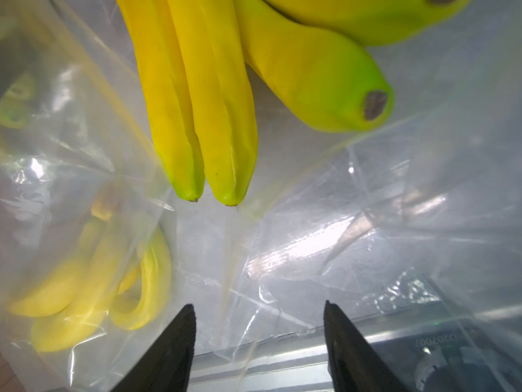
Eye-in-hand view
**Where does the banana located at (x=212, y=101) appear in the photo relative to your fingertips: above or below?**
In the photo, the banana located at (x=212, y=101) is above the fingertips.

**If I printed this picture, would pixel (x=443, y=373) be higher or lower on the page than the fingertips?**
Pixel (x=443, y=373) is lower in the picture.

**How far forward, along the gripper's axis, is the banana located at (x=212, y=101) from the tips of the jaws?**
In the pointing direction, the distance still to close between the jaws and the banana located at (x=212, y=101) is 2 inches.

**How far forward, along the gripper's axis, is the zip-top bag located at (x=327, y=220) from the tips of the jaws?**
In the pointing direction, the distance still to close between the jaws and the zip-top bag located at (x=327, y=220) is 3 inches.

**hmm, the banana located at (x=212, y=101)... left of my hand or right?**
The banana located at (x=212, y=101) is positioned to the gripper's left.

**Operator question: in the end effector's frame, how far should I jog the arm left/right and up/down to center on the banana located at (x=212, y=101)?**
The alignment correction needed for the banana located at (x=212, y=101) in the tool frame is 1 inch left and 3 inches up.

